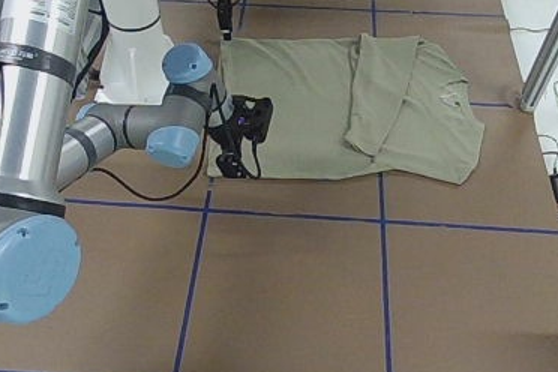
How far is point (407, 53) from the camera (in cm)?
156.7
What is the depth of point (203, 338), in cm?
107.9
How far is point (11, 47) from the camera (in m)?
0.57
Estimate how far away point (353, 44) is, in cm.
157.1
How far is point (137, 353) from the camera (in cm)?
105.9
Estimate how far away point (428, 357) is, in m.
1.06
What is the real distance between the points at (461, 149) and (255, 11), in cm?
77.9
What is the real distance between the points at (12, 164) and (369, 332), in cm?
73.5
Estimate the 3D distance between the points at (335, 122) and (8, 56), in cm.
94.5
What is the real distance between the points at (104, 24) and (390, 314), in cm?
94.1
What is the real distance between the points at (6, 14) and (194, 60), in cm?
33.6
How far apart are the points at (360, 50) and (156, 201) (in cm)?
72.3
